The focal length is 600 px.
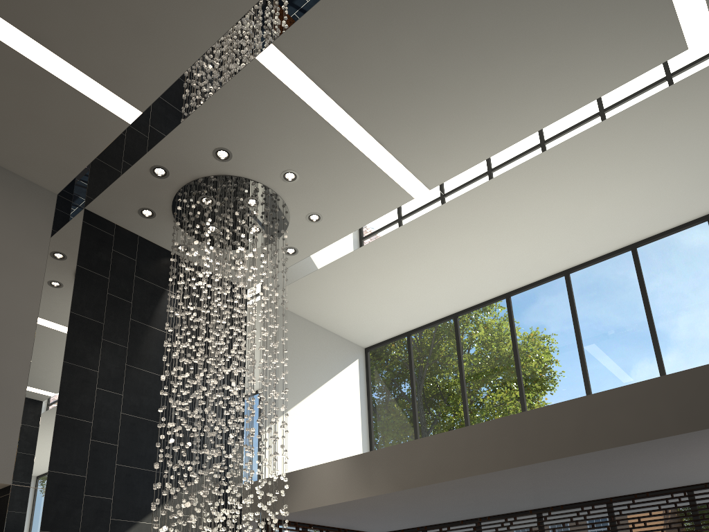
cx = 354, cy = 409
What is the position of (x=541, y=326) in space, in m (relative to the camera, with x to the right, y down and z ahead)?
(2.56, -1.13, 8.18)

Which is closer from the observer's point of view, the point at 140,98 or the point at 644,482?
the point at 140,98

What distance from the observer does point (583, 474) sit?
19.0 ft

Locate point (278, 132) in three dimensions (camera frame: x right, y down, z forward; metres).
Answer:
(-0.72, -2.63, 5.67)

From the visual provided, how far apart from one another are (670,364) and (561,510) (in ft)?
7.01

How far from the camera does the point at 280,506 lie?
726 cm

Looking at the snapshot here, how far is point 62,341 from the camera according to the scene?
236 inches

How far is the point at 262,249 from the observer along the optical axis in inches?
272

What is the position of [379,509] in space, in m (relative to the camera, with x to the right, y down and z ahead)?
(0.29, 1.19, 7.14)

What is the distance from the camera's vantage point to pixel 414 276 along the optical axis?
811 centimetres

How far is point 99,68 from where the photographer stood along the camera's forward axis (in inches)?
195

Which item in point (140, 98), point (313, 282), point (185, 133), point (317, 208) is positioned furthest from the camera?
point (313, 282)

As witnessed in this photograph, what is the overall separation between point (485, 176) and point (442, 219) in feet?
2.58

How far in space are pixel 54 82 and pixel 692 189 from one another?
6531mm

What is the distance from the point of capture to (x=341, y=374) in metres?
9.49

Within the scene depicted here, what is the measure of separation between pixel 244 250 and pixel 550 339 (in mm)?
4324

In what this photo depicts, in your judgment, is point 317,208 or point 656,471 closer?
point 656,471

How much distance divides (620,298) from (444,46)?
4064 mm

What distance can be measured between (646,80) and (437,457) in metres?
3.87

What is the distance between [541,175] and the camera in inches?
250

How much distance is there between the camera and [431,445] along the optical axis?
19.9ft

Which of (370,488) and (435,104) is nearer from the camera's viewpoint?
(435,104)

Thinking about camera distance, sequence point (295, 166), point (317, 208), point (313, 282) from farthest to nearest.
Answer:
point (313, 282)
point (317, 208)
point (295, 166)
